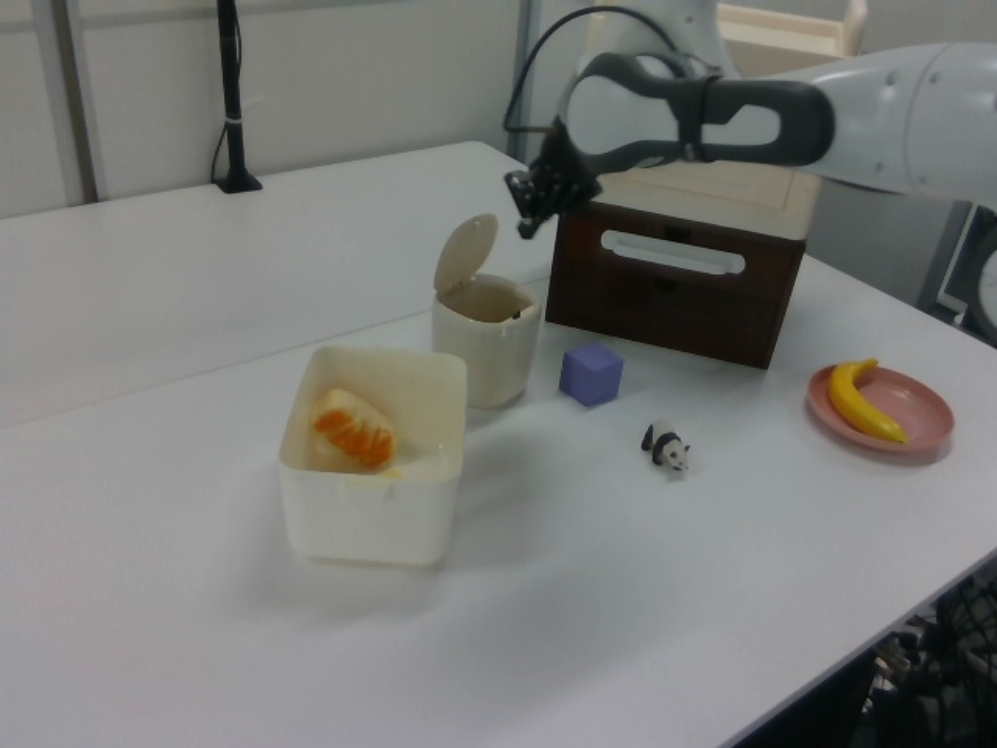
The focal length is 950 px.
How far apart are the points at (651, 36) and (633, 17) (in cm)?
2.4
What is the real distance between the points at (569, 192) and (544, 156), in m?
0.06
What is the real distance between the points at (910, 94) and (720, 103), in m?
0.14
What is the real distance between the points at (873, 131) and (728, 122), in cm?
10.7
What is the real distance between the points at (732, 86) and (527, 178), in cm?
34.4
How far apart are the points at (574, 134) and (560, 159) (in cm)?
16.7
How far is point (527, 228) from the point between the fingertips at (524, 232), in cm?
1.9
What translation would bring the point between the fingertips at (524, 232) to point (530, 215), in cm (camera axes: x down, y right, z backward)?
-1.4, 0.6, 3.9
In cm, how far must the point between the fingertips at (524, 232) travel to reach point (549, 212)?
5.2
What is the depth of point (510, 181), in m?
1.04
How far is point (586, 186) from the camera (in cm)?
109.5
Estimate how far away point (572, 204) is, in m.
1.10
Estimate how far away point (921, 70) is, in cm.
66.5
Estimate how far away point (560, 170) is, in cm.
101.7
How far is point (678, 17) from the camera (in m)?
0.86
